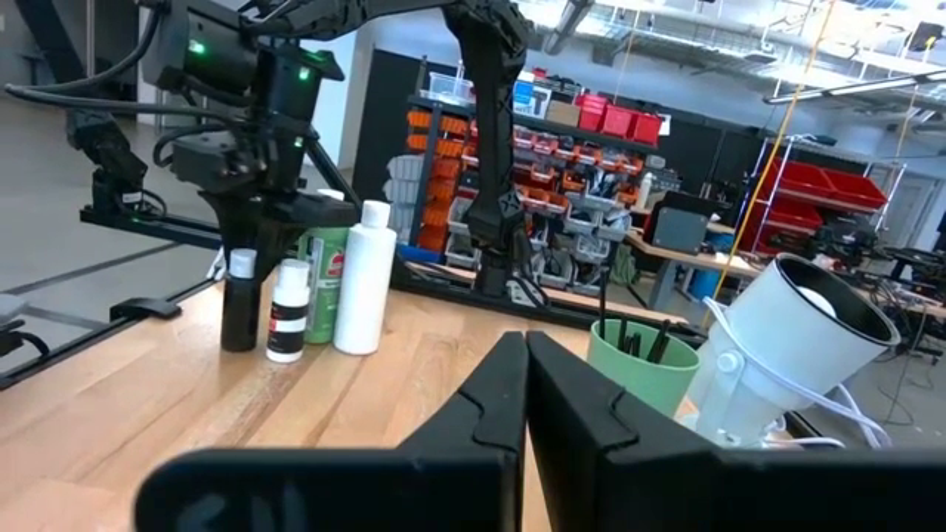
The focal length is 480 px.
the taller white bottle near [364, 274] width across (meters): 0.046
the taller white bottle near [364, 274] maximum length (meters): 0.163
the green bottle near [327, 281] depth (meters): 0.489
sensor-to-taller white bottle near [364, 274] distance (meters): 0.491
